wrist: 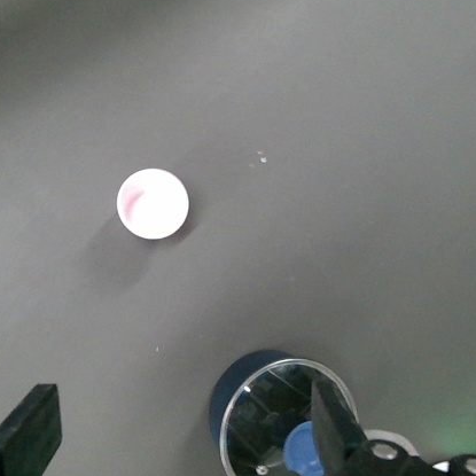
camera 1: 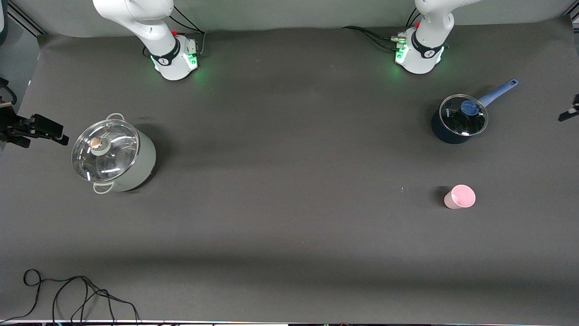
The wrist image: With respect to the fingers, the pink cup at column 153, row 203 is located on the left.
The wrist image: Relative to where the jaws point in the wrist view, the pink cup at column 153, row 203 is 8 cm up.
